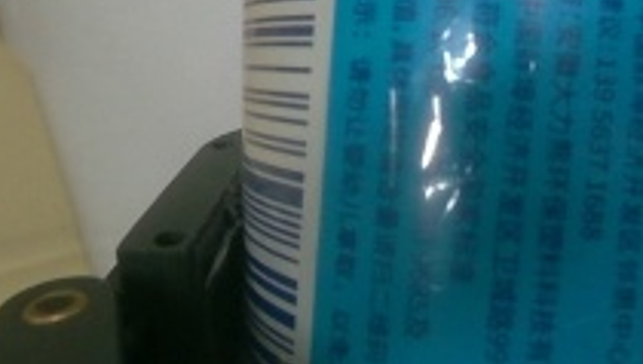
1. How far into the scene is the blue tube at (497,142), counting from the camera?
Looks like 5.8 cm.
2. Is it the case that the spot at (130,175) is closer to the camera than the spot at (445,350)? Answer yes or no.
No
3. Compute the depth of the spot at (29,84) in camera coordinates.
Somewhere near 25.8 cm.
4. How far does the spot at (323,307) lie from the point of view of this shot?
Somewhere near 6.5 cm.
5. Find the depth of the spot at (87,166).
I'd estimate 26.1 cm.
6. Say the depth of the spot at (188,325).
It's 7.4 cm away.
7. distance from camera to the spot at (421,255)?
The camera is 6.0 cm from the spot at (421,255).
